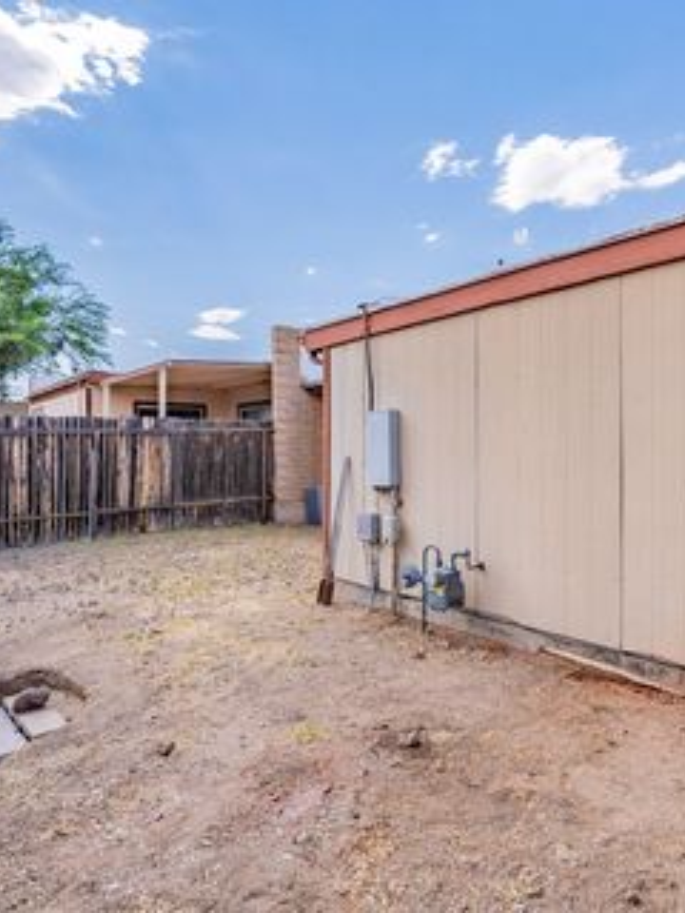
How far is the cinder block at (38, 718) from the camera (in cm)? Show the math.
Opposite edges: (18, 693), (39, 738)
Real size ≈ 25.3 cm
Size in the image = √((39 − 18)² + (738 − 693)²) = 50 px
Focal length ≈ 650 px
Distance from the camera = focal length × real size / size in the image = 650 × 25.3 / 50 = 328.9 cm
